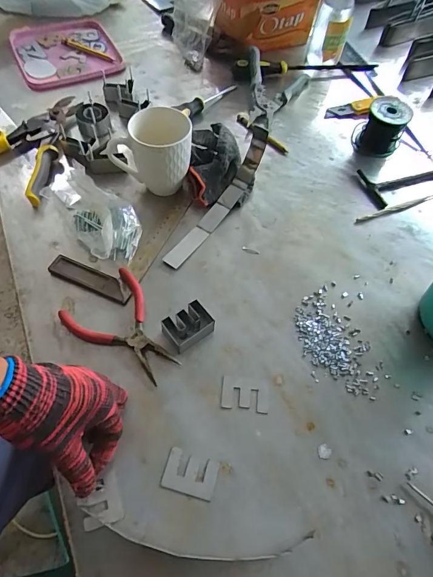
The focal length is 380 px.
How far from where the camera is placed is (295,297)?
50.7cm

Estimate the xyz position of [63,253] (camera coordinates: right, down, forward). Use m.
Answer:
(-0.209, -0.048, 0.524)

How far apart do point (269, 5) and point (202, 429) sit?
78.2 cm

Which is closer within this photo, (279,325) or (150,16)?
(279,325)

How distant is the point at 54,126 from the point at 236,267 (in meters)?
0.39

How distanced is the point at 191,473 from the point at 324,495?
0.14 meters

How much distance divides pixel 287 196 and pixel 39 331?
40.8 cm

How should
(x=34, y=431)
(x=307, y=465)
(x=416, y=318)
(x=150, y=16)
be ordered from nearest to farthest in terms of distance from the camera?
(x=34, y=431) → (x=307, y=465) → (x=416, y=318) → (x=150, y=16)

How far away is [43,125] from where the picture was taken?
619 millimetres

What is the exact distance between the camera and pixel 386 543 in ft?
1.22

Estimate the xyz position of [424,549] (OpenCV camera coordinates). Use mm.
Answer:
(203, 254, 371)

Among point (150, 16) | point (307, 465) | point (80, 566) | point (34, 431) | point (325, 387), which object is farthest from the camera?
point (150, 16)

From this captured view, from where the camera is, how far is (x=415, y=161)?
25.92 inches

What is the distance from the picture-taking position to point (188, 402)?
43.3 cm

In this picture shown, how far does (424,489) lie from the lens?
39.8 centimetres

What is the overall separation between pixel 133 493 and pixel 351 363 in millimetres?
284

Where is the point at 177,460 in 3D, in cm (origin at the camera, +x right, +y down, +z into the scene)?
(-4.0, 18.0, 39.8)

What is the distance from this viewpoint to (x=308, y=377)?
1.484 feet

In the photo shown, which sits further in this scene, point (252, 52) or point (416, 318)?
point (252, 52)

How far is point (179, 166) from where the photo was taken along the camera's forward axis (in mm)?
538

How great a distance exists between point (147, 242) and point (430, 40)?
0.79m

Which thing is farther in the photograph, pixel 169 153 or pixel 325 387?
pixel 169 153

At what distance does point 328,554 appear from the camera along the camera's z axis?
362mm
